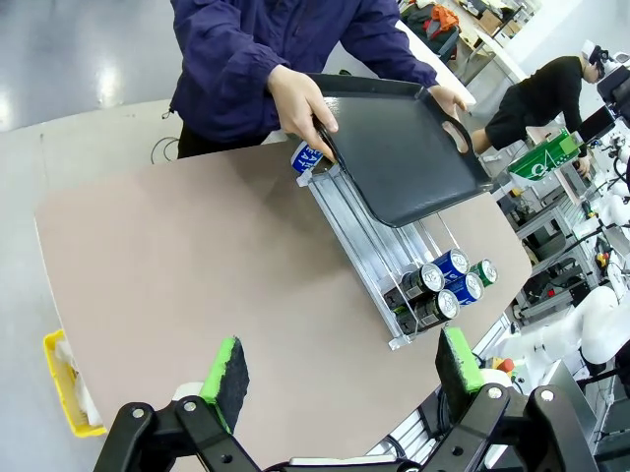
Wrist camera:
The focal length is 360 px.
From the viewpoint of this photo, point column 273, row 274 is 23.1 in away.
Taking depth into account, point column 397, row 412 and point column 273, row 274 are 13.0 in apart.
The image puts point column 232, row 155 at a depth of 25.9 in.
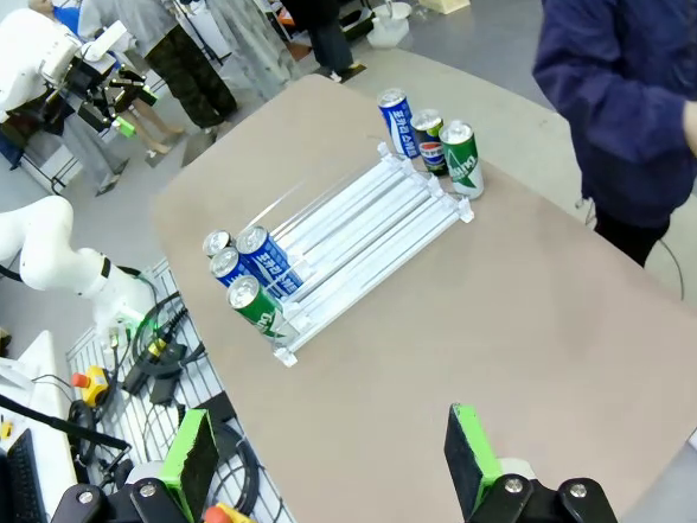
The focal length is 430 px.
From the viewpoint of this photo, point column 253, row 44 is 90.9 in away.
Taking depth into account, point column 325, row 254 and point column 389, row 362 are 9.1 in apart.
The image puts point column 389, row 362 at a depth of 23.2 in.
